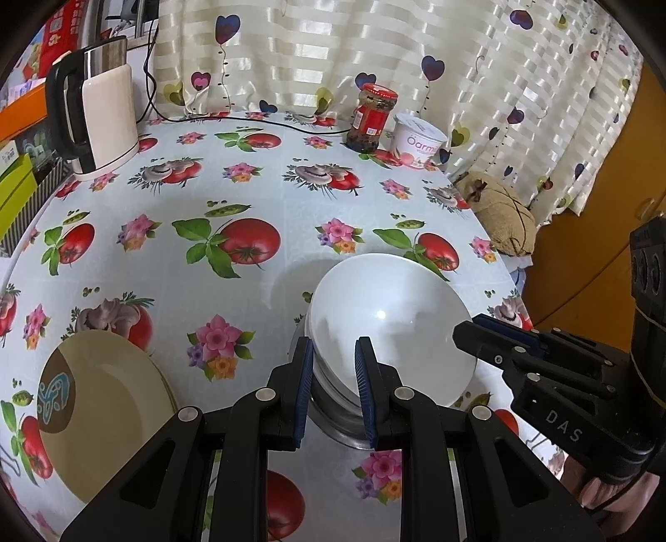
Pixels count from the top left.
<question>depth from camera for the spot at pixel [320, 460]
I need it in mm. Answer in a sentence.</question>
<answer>From the viewpoint of this photo, the spot at pixel [320, 460] is 161 millimeters away.</answer>
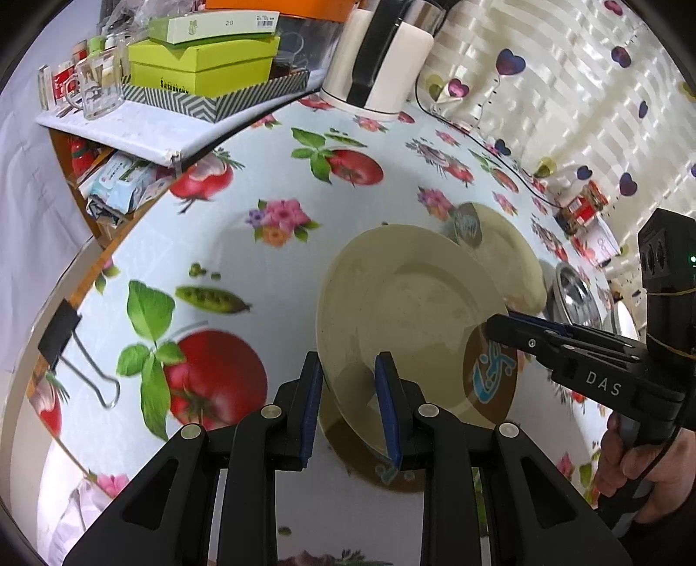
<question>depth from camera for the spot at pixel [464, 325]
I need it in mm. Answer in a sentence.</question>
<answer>From the viewpoint of this photo, the spot at pixel [464, 325] is 165 millimeters away.</answer>
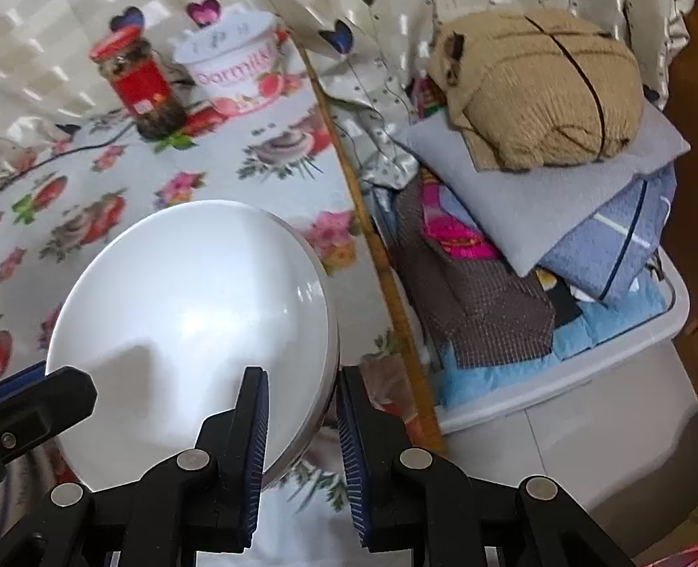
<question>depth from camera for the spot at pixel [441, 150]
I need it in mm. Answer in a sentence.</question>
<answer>From the viewpoint of this photo, the spot at pixel [441, 150] is 532 millimeters away.</answer>
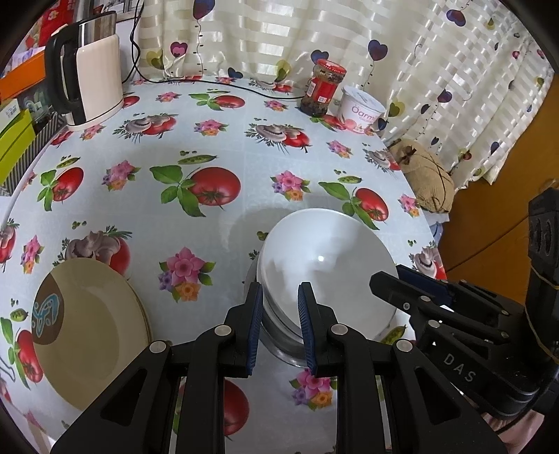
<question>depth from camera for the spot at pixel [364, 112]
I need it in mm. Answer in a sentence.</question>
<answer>From the viewpoint of this photo, the spot at pixel [364, 112] is 397 millimeters away.</answer>
